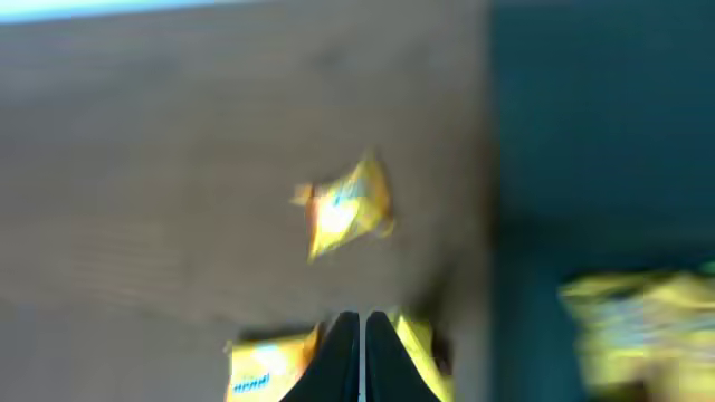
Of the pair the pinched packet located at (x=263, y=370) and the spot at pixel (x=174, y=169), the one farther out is the spot at pixel (x=174, y=169).
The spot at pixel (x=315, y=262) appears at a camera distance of 29.9 centimeters.
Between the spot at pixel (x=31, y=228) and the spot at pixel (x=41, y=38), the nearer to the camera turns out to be the spot at pixel (x=31, y=228).
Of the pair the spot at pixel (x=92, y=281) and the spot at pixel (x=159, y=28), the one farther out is the spot at pixel (x=159, y=28).
